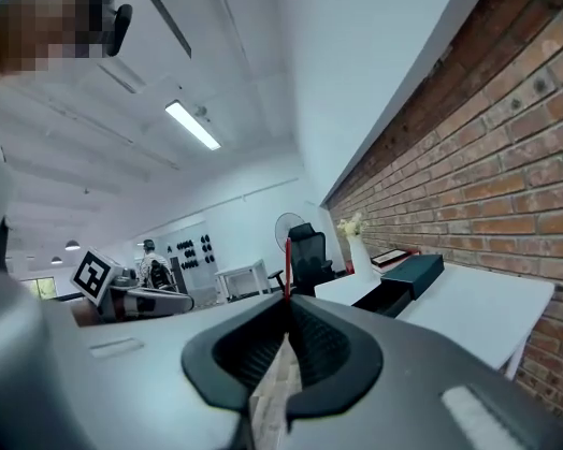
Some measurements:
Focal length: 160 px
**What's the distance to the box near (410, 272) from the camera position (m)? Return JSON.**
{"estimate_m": 0.48}

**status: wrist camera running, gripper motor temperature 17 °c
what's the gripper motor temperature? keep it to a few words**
17 °c

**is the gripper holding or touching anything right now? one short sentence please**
the gripper doesn't seem to be holding anything.

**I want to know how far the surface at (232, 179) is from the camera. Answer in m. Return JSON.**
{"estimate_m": 3.47}

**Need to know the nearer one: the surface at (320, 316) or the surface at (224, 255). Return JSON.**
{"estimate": "surface at (320, 316)"}

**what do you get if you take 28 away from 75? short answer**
it's 47

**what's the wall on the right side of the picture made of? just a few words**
reddish brown bricks

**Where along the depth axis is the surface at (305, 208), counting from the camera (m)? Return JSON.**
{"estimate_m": 3.26}

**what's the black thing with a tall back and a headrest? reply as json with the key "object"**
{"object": "office chair"}

